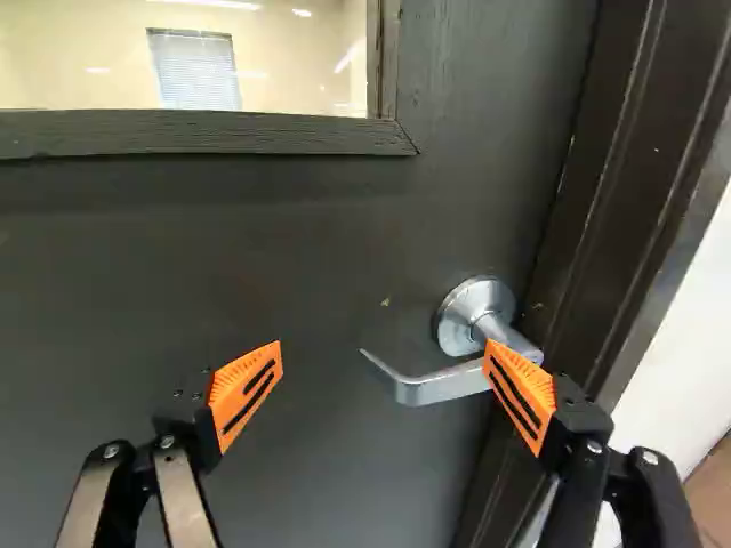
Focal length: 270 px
1. Could you estimate how far pixel (72, 148) is from the camera?
about 12.3 cm
2. Is it pixel (589, 424) or pixel (481, 399) that's closer to the camera?
pixel (589, 424)
3. Does the camera see pixel (200, 393) from a shorter distance than pixel (283, 292)?
yes
4. I want to know how far pixel (578, 375) is from the camera.
about 24.8 cm
5. What's the distance from my viewpoint to pixel (327, 477)?
about 29.4 cm
6. In the actual world, pixel (481, 399) is how far from pixel (283, 292)?
about 27.3 cm
7. If you stretched a string from pixel (589, 424) straight to pixel (200, 393), how long would it be?
about 15.6 cm
